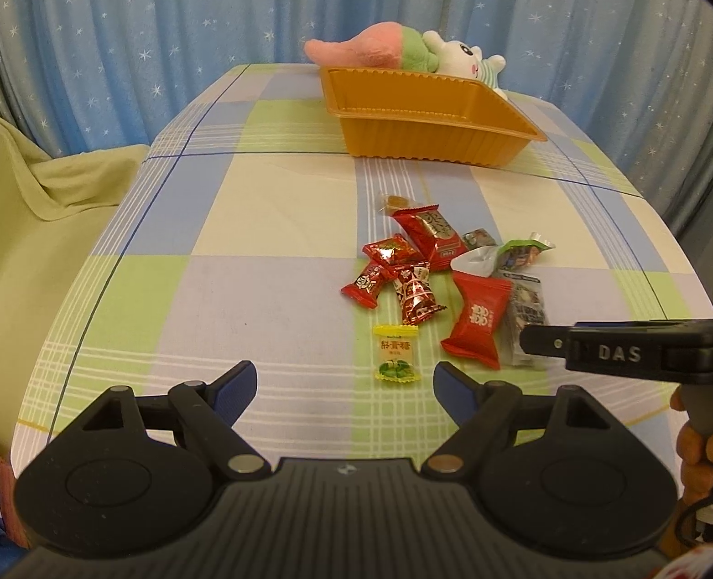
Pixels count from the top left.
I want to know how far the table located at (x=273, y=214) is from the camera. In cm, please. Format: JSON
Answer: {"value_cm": 31.5}
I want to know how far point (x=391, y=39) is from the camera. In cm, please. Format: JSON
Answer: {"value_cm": 46.2}
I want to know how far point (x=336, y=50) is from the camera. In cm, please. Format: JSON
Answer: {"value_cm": 51.8}
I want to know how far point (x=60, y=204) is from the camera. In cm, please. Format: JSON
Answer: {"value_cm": 76.0}
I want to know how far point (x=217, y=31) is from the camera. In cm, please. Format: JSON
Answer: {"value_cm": 60.0}
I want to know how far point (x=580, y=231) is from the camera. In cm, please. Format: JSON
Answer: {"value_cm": 35.0}
